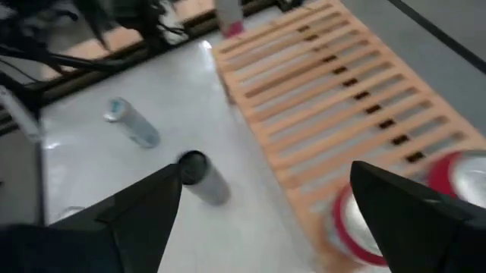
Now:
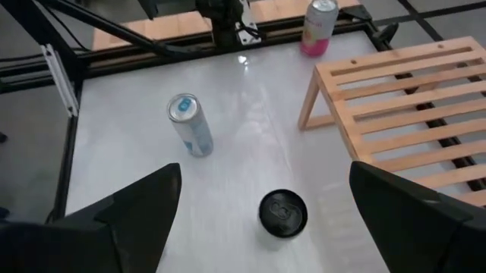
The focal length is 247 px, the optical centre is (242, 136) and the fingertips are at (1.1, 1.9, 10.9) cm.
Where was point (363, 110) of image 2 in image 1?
[246, 76]
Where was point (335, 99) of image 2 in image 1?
[225, 72]
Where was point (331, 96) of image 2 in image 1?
[222, 70]
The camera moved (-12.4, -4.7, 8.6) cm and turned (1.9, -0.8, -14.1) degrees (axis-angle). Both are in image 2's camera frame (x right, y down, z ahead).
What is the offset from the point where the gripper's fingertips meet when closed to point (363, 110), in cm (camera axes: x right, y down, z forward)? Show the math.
Same point in image 1: (246, 76)
Lens distortion: small
With the camera's turn undone = (246, 76) rotated by (-1.9, 0.8, 14.1) degrees = (263, 88)
Shift in x = 263 − 363 = -100 px
Pixels from centre = 263 − 242 = 21 px
Depth = (focal length × move right − pixels from centre × move ahead) / shift = (247 × (-12.4) − 21 × 8.6) / (-100) = (-3062.8 − 180.6) / (-100) = -3243.4 / (-100) = 32.4 cm
Right of the camera ≈ 16.0 cm
Down from the camera ≈ -3.5 cm
From the fingertips = (right, down, depth) − fingertips = (16.0, -3.5, 32.4) − (1.1, 1.9, 10.9) = (14.9, -5.4, 21.5) cm
Between the fingers? no
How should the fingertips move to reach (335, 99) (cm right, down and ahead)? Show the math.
Same point in image 1: (225, 72)
Lens distortion: small
With the camera's turn undone = (225, 72) rotated by (-1.9, 0.8, 14.1) degrees = (244, 79)
Shift in x = 244 − 335 = -91 px
Pixels from centre = 244 − 242 = 2 px
Depth = (focal length × move right − pixels from centre × move ahead) / shift = (247 × (-12.4) − 2 × 8.6) / (-91) = (-3062.8 − 17.2) / (-91) = -3080 / (-91) = 33.8 cm
Right of the camera = (x − centre x) × depth / focal length = (335 − 242) × 33.8 / 247 = 12.7 cm
Down from the camera = (y − centre y) × depth / focal length = (99 − 136) × 33.8 / 247 = -5.1 cm
From the fingertips = (right, down, depth) − fingertips = (12.7, -5.1, 33.8) − (1.1, 1.9, 10.9) = (11.6, -7.0, 22.9) cm
Between the fingers? no
